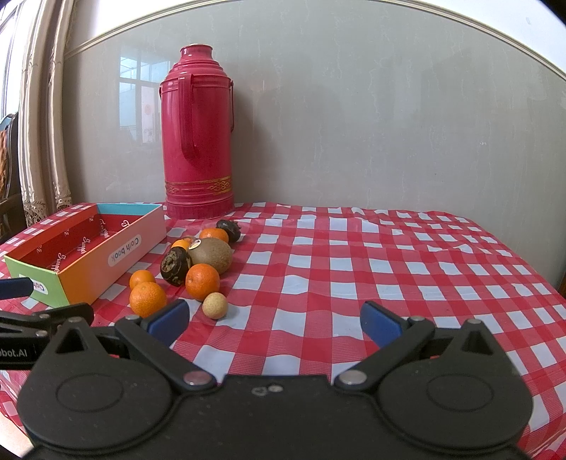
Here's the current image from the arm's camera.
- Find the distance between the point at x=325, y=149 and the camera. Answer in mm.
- The point at x=325, y=149 sits 568 millimeters from the camera.
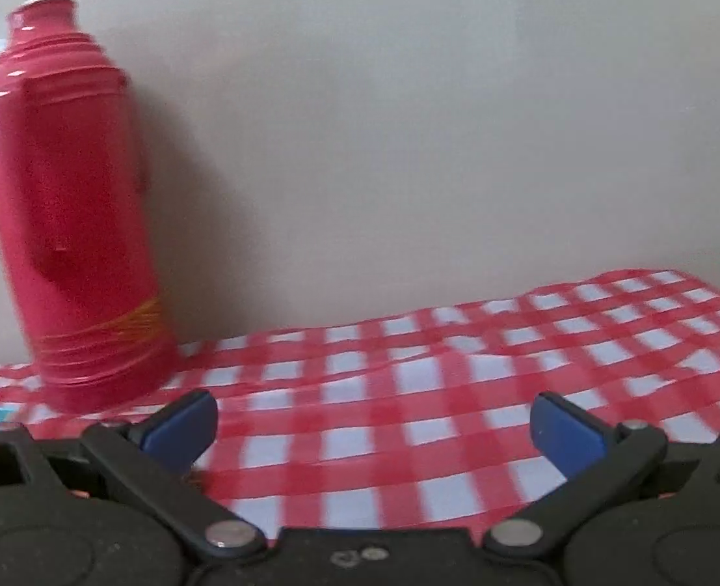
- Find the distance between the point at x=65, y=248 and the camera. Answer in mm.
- The point at x=65, y=248 sits 328 millimeters from the camera.
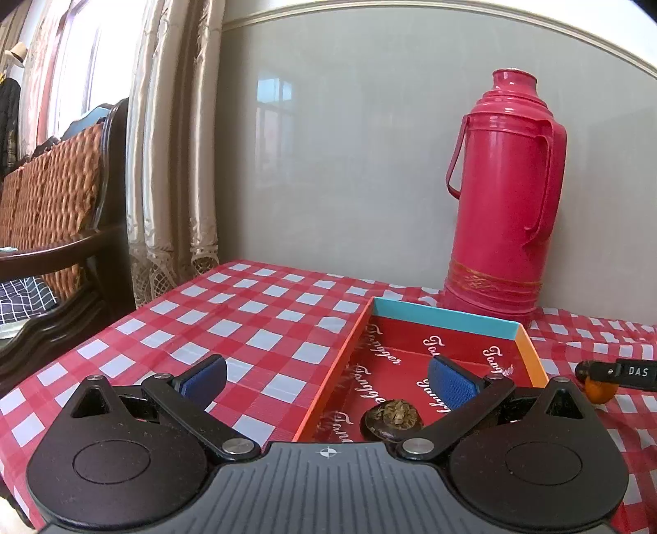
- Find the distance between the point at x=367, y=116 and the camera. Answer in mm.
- The point at x=367, y=116 sits 482 millimeters from the camera.
